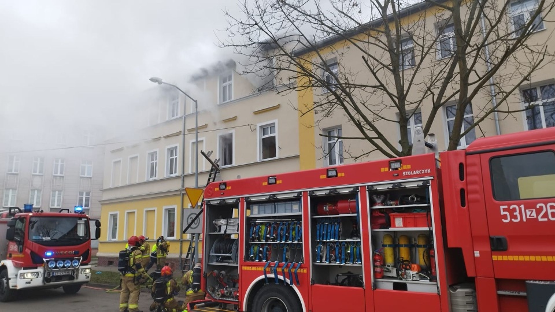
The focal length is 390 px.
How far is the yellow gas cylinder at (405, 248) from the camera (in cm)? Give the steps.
Endpoints: (404, 235), (404, 260)
Actual span ≈ 33.5 cm
Span in the image = 260 − 235 = 25 px
Depth = focal length × actual span ÷ span in the image = 390 × 33.5 ÷ 25 = 522.6 cm
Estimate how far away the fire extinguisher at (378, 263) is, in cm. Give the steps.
Endpoints: (378, 250), (379, 278)
Actual span ≈ 36.5 cm
Span in the image = √((379 − 378)² + (278 − 250)²) = 28 px
Depth = focal length × actual span ÷ span in the image = 390 × 36.5 ÷ 28 = 508.4 cm
